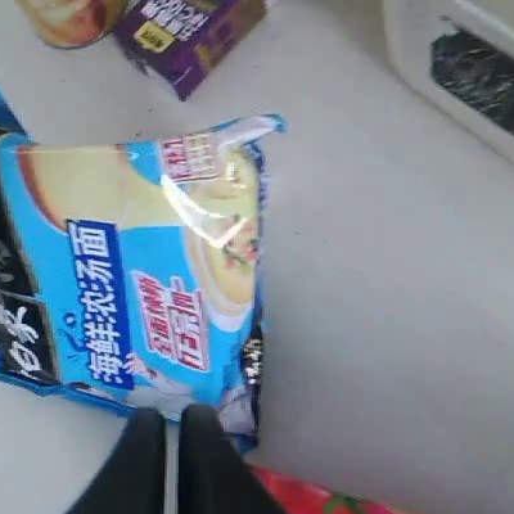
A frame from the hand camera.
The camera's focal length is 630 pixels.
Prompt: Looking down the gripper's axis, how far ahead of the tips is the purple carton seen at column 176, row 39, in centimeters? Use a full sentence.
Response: Along where the gripper points, the separation between its tips and the purple carton is 27.2 centimeters.

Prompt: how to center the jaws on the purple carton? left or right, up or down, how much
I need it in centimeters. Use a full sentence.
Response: Depth aside, aligning with the purple carton needs a move of 0.4 centimeters right and 7.4 centimeters up.

